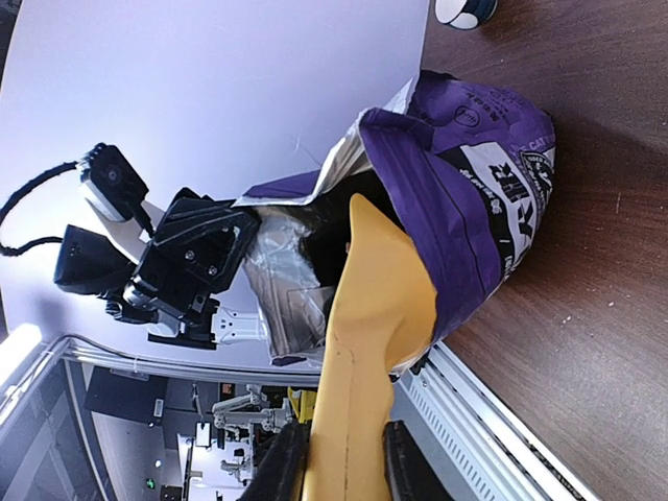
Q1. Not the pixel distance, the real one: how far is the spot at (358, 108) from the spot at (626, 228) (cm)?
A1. approx 57.2 centimeters

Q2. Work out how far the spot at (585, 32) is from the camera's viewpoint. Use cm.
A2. The depth is 26.4 centimeters.

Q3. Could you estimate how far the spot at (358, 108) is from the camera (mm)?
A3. Approximately 692 millimeters.

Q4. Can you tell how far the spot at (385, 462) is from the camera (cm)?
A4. Approximately 7.5 centimeters.

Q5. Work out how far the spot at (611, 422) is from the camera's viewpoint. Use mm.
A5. Close to 213 millimeters.

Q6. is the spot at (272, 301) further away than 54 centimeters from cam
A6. no

